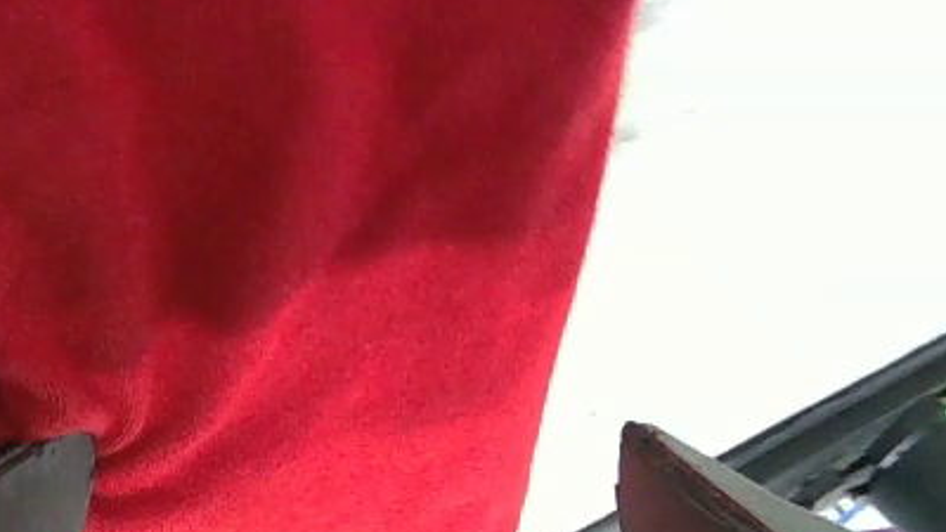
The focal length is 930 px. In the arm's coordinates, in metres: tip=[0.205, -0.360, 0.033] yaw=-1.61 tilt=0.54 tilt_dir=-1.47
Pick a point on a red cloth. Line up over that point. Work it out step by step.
Red cloth: pixel (143, 102)
Going straight down, the gripper lands at: (310, 381)
Offset right in the picture ≈ -0.016 m
Offset up in the picture ≈ 0.054 m
Picture right, in the arm's axes = (cos(yaw), sin(yaw)) = (cos(-1.61), sin(-1.61)) = (-0.039, -0.999)
Picture up, in the arm's axes = (-sin(yaw), cos(yaw)) = (0.999, -0.039)
Move = offset right × picture right + offset up × picture up = -0.016 × (-0.039, -0.999) + 0.054 × (0.999, -0.039) = (0.055, 0.014) m
New position = tip + move = (0.205, -0.360) + (0.055, 0.014) = (0.260, -0.346) m
Distance to move = √(0.055² + 0.014²) = 0.057 m
Already lined up (within 0.02 m)? 0.057 ≥ 0.02, so no
